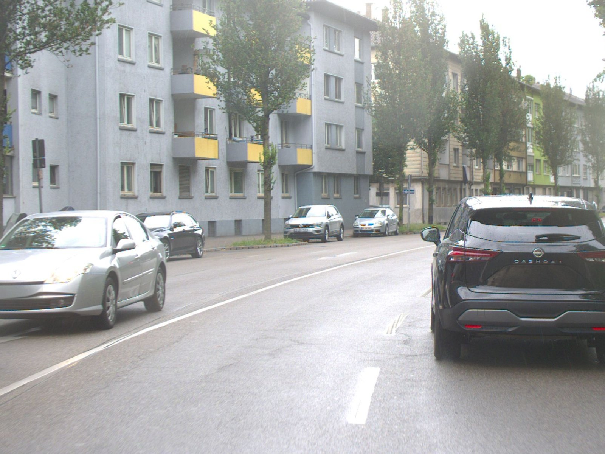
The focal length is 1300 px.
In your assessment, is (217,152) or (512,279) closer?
(512,279)

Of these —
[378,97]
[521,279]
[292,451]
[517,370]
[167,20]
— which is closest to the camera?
[292,451]

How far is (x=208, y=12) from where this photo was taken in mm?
55696

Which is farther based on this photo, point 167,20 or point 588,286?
point 167,20

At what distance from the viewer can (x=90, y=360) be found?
12.7 metres

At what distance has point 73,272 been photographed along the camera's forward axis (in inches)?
594

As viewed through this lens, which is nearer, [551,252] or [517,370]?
[551,252]

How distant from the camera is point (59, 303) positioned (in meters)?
14.9

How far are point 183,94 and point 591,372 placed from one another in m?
45.1

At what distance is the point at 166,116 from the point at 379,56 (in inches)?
1066

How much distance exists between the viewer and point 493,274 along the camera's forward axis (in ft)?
37.4

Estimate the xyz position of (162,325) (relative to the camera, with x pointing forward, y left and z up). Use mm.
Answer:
(16839, 1825, -1273)

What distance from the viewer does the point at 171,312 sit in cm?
1832

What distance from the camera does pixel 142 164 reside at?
5249 cm

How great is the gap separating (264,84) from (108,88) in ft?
19.9

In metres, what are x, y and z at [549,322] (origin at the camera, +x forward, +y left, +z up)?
(11.24, -2.14, -0.82)

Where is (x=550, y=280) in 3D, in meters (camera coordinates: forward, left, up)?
(11.28, -2.15, -0.46)

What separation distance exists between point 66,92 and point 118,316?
113ft

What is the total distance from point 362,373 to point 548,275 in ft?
6.51

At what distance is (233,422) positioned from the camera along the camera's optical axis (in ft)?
30.4

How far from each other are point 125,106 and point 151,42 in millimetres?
3615

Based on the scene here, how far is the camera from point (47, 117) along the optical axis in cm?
4666

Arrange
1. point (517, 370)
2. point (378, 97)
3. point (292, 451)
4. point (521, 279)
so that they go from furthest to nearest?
point (378, 97) > point (517, 370) > point (521, 279) > point (292, 451)
